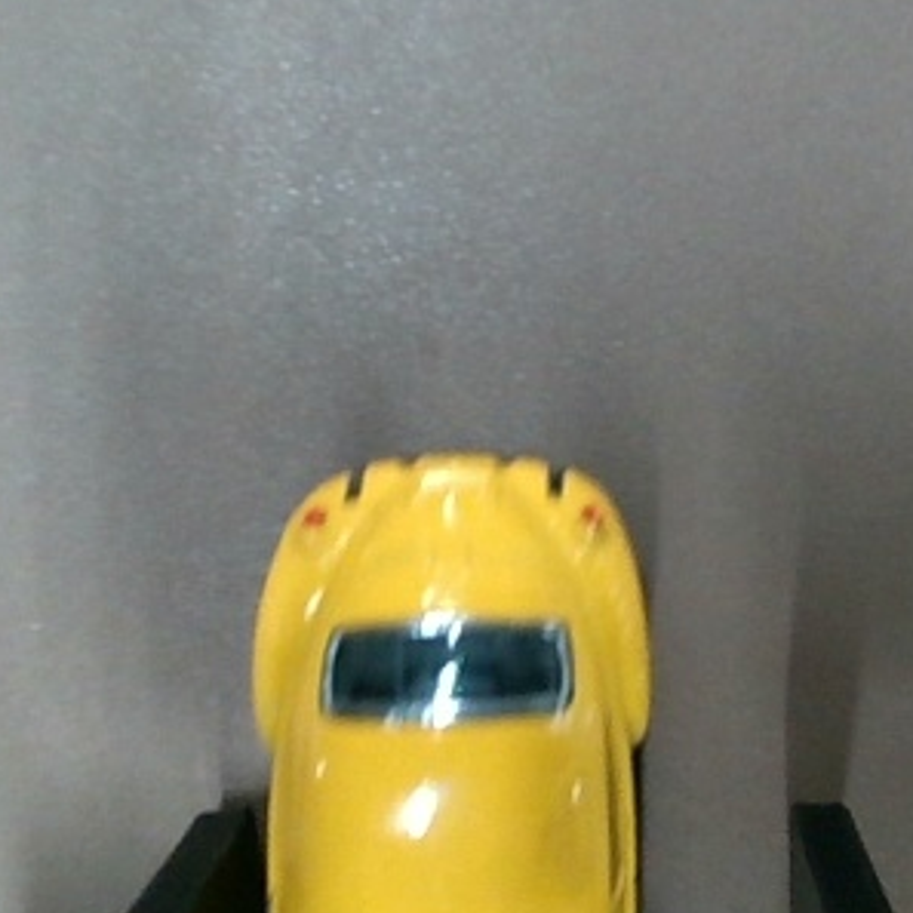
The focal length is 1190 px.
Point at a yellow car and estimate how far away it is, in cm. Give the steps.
Pixel: (453, 616)
Endpoints: (272, 802), (635, 800)
Apparent size = √((635 - 272)² + (802 - 800)²) = 363 px
Actual size ≈ 3.9 cm
Distance = focal length · actual size / apparent size = 1190 · 3.9 / 363 = 12.8 cm
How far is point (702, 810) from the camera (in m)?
0.160
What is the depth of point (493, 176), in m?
0.153
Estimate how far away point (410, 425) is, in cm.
15.4
